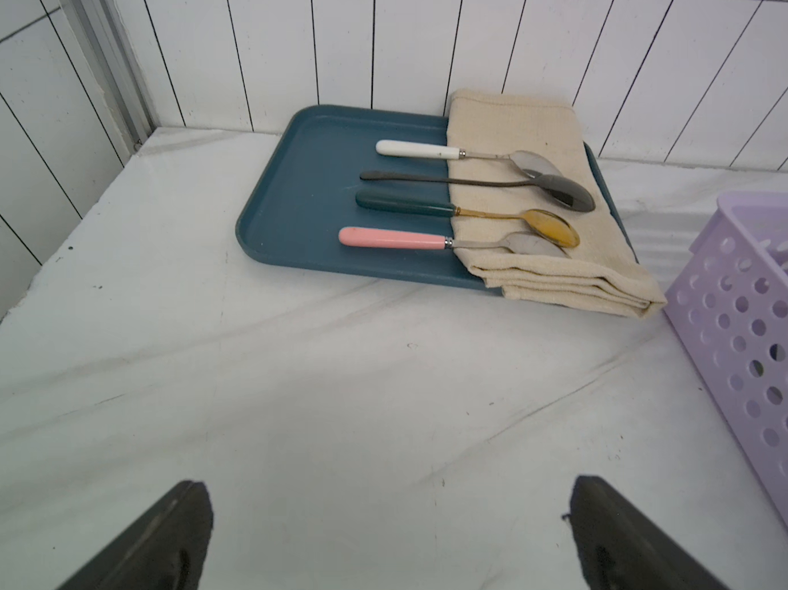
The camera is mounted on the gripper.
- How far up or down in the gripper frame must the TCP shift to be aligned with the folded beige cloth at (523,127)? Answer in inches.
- 1.5 inches up.
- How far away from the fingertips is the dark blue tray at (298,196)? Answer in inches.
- About 10.7 inches.
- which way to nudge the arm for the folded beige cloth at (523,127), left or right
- Right.
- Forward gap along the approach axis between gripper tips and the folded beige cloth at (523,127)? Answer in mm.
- About 345 millimetres.
